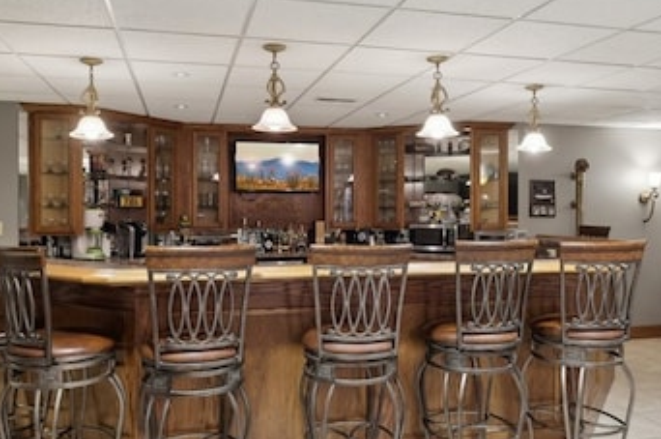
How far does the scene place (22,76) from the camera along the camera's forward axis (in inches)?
174

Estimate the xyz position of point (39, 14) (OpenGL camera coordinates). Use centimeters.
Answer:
(-153, 108, -304)

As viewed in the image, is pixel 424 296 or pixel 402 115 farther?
pixel 402 115

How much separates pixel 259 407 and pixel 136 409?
63 centimetres

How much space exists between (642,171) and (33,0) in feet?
22.7

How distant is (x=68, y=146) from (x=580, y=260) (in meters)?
4.84

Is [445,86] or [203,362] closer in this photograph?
[203,362]

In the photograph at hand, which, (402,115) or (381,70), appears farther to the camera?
(402,115)

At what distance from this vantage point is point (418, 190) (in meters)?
7.04

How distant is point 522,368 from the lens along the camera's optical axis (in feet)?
10.4

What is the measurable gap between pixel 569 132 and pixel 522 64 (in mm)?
3263

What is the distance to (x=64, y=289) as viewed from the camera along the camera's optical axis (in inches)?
123

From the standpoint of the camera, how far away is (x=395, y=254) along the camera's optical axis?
2.62 metres

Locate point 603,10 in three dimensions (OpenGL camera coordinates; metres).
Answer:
(1.42, 1.08, -2.97)

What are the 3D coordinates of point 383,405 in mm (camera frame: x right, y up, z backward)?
(295, -1026, -3211)

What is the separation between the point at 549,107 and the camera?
5.74 m

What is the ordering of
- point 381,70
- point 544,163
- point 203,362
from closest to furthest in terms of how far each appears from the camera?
point 203,362 → point 381,70 → point 544,163

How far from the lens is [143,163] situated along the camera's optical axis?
21.0 ft

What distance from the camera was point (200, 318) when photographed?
8.21ft

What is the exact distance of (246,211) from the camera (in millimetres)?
7253

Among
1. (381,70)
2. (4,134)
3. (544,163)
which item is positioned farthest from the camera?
(544,163)

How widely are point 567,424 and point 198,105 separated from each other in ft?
14.0

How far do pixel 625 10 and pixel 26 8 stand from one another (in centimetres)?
308
